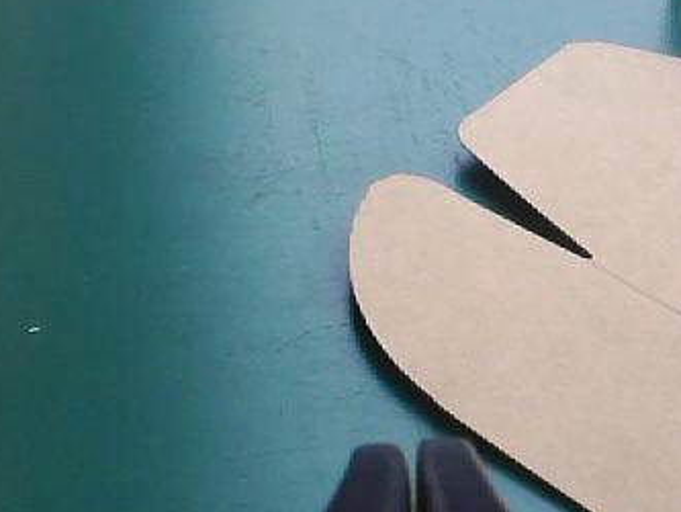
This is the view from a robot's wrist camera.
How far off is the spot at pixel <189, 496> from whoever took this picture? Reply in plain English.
The range from the camera to the spot at pixel <189, 496> is 33.3 cm.
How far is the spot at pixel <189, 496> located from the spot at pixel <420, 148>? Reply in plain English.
In the real scene, the spot at pixel <189, 496> and the spot at pixel <420, 148> are separated by 21.9 cm, point to point.
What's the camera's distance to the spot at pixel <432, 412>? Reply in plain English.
The camera is separated from the spot at pixel <432, 412> by 35.9 cm.
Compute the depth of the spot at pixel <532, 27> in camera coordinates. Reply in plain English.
From the lens, the spot at pixel <532, 27> is about 58.2 cm away.
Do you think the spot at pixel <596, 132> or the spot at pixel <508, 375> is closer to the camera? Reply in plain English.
Between the spot at pixel <596, 132> and the spot at pixel <508, 375>, the one more in the foreground is the spot at pixel <508, 375>.
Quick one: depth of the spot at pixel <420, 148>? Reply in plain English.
The distance from the camera to the spot at pixel <420, 148> comes out to 48.5 cm.
